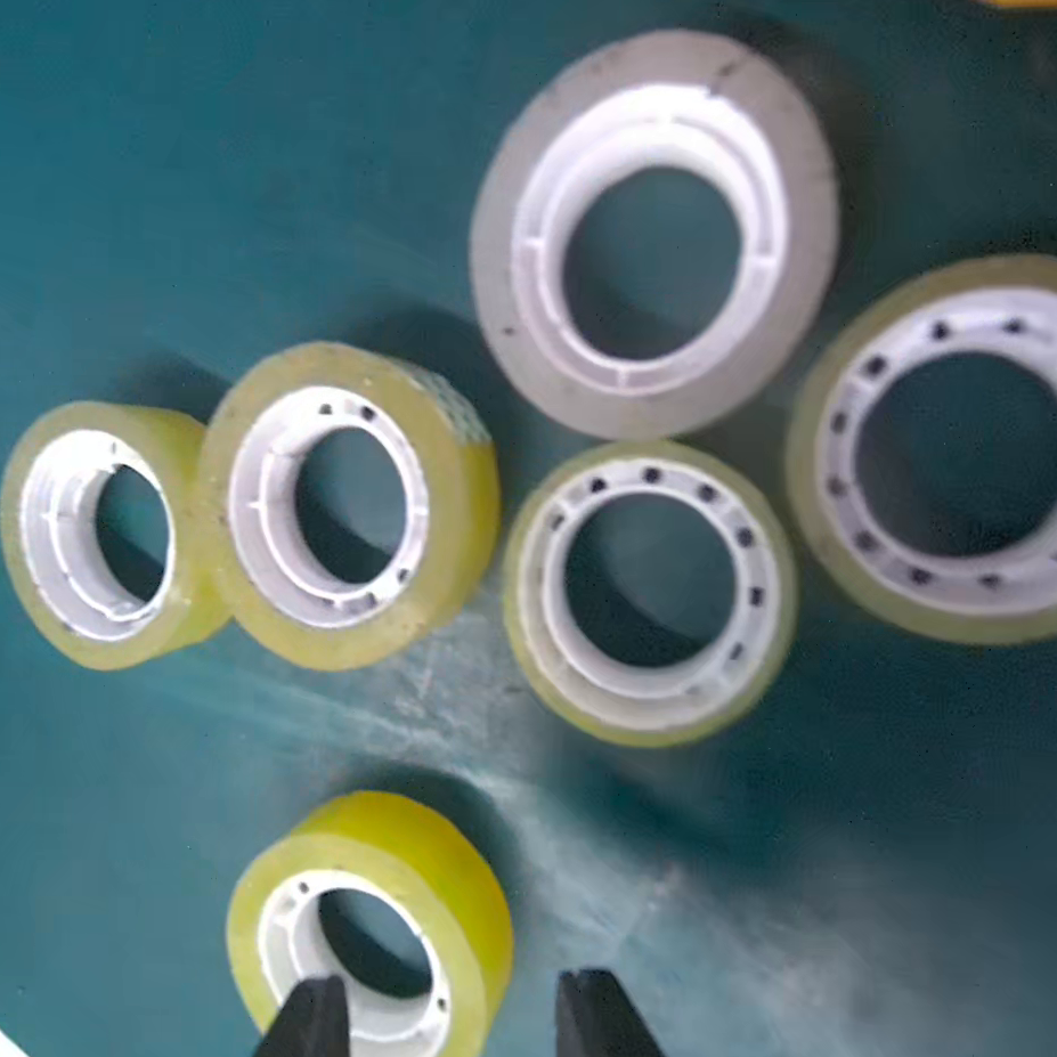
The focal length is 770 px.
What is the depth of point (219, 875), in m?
0.161
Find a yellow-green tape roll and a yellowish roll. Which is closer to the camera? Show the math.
Yellow-green tape roll: pixel (631, 705), depth ≈ 11.3 cm
Yellowish roll: pixel (113, 628), depth ≈ 14.3 cm
Comparison: 11.3 < 14.3
Closer to the camera: yellow-green tape roll
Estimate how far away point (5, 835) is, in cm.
18.2
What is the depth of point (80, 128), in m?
0.150
